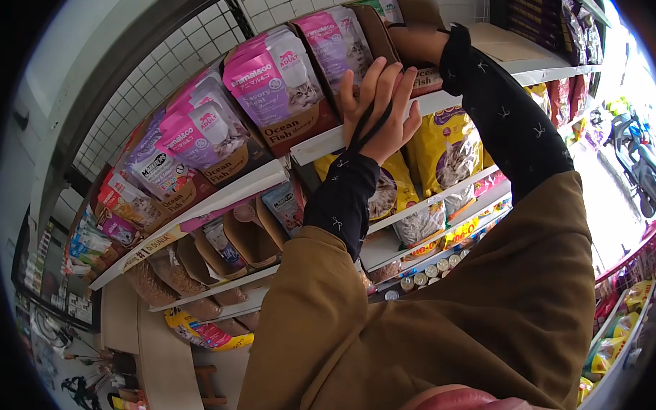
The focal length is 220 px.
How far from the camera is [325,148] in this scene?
312 millimetres

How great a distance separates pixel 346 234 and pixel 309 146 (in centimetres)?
12.9

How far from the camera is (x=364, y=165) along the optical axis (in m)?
0.28

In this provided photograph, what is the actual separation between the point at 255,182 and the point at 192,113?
140mm

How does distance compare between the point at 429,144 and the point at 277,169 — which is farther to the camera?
the point at 429,144

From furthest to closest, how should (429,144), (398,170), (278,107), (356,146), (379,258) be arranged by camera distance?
(379,258) > (398,170) > (429,144) > (356,146) > (278,107)

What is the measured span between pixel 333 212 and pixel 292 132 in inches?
4.68

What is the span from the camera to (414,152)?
1.513 ft

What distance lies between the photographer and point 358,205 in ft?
0.95

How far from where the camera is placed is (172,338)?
93.5cm

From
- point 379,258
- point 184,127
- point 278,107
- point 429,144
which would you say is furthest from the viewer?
point 379,258

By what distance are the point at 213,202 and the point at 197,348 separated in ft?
4.51

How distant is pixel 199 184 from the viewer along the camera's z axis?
28.4 centimetres

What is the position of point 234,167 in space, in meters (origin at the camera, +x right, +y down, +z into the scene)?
(-0.129, -0.051, 0.285)

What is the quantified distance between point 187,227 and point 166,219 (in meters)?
0.04

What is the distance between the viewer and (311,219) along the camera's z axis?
0.984 feet

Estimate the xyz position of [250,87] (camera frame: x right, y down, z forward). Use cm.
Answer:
(-8.5, -12.6, 20.7)

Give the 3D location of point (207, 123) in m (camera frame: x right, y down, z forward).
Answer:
(-0.130, -0.088, 0.203)

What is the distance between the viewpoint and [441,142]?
409 mm

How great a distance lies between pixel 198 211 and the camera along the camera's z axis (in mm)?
314

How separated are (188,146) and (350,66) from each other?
0.836 feet

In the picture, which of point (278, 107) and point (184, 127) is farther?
point (278, 107)

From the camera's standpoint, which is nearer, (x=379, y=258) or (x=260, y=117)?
(x=260, y=117)
